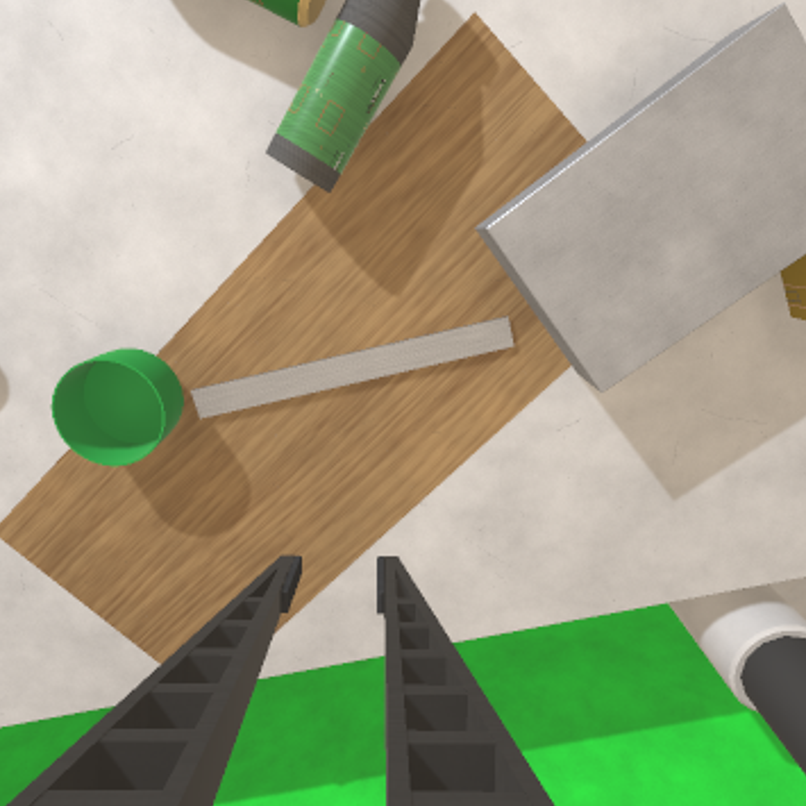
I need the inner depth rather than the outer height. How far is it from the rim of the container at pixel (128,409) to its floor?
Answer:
4.0 centimeters
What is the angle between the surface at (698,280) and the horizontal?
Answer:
0 deg
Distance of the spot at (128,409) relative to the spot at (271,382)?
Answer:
11.8 centimeters
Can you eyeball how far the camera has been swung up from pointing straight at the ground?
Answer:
17 deg
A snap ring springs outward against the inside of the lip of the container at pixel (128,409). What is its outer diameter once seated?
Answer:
7.9 centimeters
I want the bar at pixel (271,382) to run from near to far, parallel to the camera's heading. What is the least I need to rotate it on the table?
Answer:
79 deg
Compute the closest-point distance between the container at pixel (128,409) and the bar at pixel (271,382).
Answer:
0.8 centimeters
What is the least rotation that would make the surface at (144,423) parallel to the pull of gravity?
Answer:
90 deg
